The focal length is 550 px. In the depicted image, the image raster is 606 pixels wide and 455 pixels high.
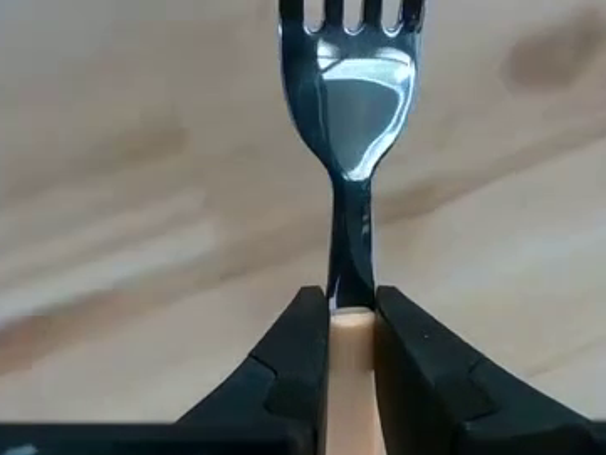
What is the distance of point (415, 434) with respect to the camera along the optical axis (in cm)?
7.7

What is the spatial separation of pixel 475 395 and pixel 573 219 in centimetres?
14.0

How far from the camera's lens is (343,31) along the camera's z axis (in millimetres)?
90

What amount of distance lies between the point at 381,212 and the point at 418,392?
0.305ft

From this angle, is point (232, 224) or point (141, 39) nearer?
point (141, 39)

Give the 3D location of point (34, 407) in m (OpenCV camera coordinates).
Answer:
(-0.078, 0.052, 0.157)

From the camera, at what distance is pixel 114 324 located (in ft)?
0.51

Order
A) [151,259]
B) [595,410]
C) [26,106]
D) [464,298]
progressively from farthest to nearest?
[595,410] > [464,298] > [151,259] > [26,106]

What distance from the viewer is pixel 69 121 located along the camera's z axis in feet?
0.43

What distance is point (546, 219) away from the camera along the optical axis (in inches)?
7.11

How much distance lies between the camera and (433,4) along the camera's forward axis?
0.471 ft

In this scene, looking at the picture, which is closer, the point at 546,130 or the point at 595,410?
the point at 546,130

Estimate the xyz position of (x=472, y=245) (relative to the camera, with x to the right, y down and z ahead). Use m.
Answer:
(0.055, 0.006, 0.177)

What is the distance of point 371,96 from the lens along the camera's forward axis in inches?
3.57

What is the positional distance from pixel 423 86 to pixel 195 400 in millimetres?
117

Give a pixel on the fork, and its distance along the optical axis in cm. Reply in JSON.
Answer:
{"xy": [350, 66], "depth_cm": 9.0}

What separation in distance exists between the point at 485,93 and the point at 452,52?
0.02 meters

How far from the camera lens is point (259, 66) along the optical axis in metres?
0.14
